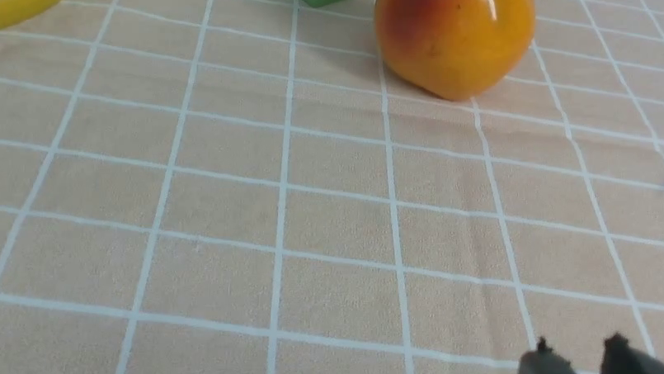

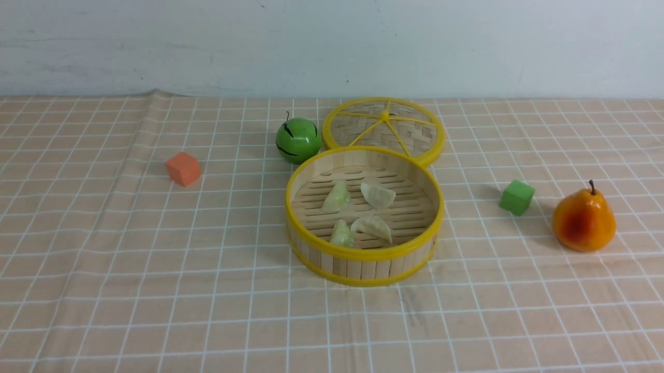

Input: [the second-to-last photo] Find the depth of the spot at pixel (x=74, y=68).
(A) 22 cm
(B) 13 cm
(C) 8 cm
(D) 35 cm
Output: D
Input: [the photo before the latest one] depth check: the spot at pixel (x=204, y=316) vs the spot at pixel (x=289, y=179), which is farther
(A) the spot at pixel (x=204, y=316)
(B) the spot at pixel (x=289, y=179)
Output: B
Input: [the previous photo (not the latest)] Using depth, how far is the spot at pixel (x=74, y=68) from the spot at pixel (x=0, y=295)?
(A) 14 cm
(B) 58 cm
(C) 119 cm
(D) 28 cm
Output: A
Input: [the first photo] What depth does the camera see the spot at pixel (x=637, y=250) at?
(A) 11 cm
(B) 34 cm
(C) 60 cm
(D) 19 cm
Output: B
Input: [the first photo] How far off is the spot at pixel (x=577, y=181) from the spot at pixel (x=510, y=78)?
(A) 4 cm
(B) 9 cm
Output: B
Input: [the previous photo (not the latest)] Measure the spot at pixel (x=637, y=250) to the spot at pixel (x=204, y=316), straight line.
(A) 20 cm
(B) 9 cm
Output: A
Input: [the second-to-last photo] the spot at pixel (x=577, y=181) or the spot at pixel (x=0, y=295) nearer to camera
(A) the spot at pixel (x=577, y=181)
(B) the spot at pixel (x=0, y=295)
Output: B
